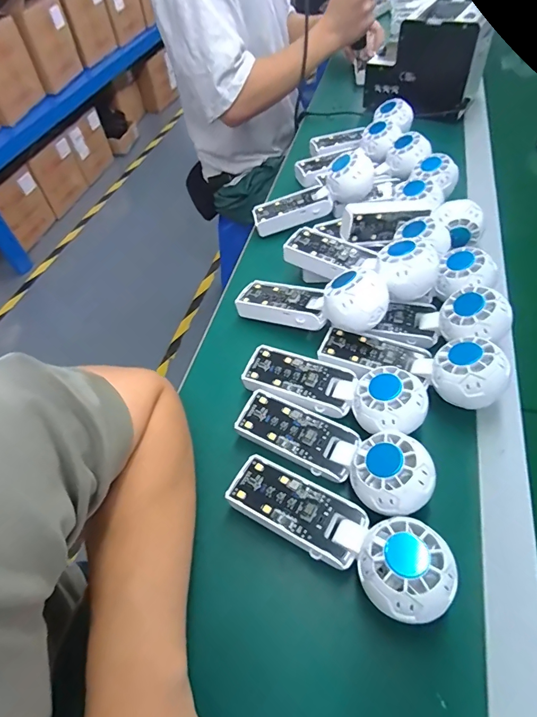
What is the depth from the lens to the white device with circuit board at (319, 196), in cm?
55.6
